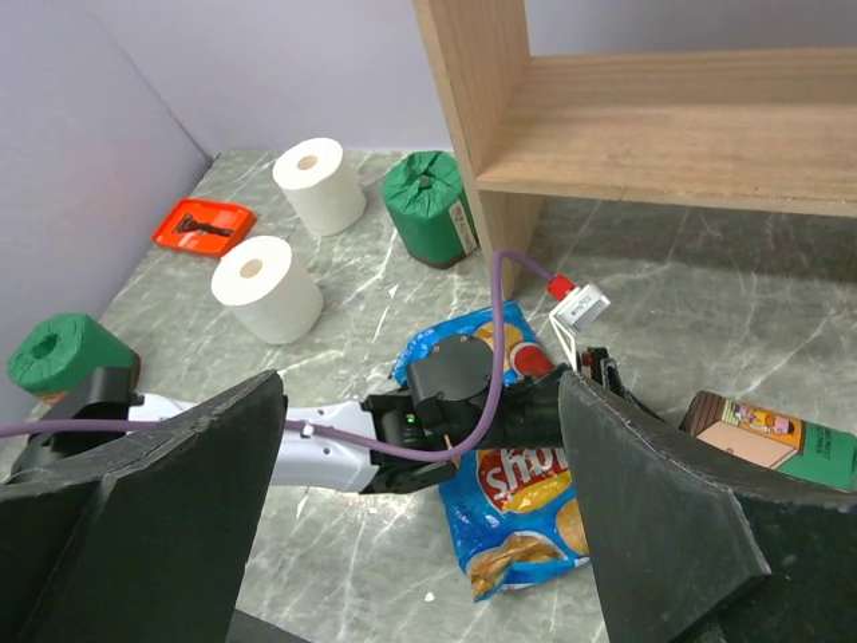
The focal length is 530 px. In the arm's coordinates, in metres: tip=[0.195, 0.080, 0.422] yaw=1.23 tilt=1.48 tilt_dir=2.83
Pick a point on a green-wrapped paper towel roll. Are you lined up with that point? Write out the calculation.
Green-wrapped paper towel roll: at (769, 449)
Where the gripper would land, going straight down: (557, 589)
Gap right in the picture ≈ 0.180 m
Gap up in the picture ≈ 0.076 m
Picture right, in the arm's axes = (cos(yaw), sin(yaw)) = (cos(1.23), sin(1.23)) = (0.334, 0.942)
Picture up, in the arm's axes = (-sin(yaw), cos(yaw)) = (-0.942, 0.334)
Move = gap right × picture right + gap up × picture up = 0.180 × (0.334, 0.942) + 0.076 × (-0.942, 0.334) = (-0.011, 0.195) m
Target = tip + move = (0.195, 0.080) + (-0.011, 0.195) = (0.184, 0.275) m
Distance to move = √((-0.011)² + 0.195²) = 0.195 m
Lined up (within 0.02 m)? 0.195 ≥ 0.02, so no
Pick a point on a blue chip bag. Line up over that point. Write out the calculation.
Blue chip bag: at (561, 496)
Where the gripper would land, going straight down: (557, 589)
Gap right in the picture ≈ 0.017 m
Gap up in the picture ≈ 0.072 m
Picture right, in the arm's axes = (cos(yaw), sin(yaw)) = (cos(1.23), sin(1.23)) = (0.334, 0.942)
Picture up, in the arm's axes = (-sin(yaw), cos(yaw)) = (-0.942, 0.334)
Move = gap right × picture right + gap up × picture up = 0.017 × (0.334, 0.942) + 0.072 × (-0.942, 0.334) = (-0.062, 0.040) m
Target = tip + move = (0.195, 0.080) + (-0.062, 0.040) = (0.133, 0.120) m
Distance to move = √((-0.062)² + 0.040²) = 0.074 m
Lined up before moving (within 0.02 m)? 0.074 ≥ 0.02, so no
